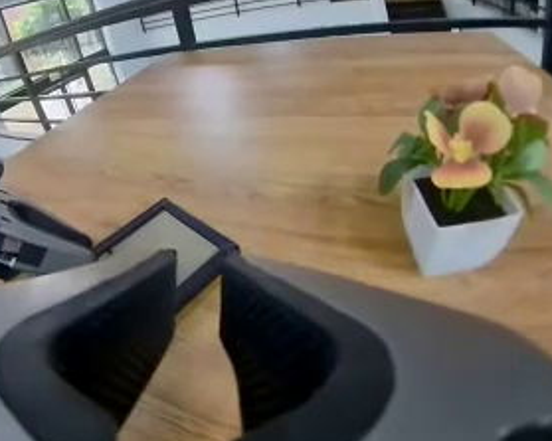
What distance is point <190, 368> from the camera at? 21.2cm
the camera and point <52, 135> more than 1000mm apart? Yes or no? no
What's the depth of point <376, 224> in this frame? 29.0cm
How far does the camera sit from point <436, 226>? 19.9cm
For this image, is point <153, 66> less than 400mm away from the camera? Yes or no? no
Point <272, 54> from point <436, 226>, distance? 65.7cm
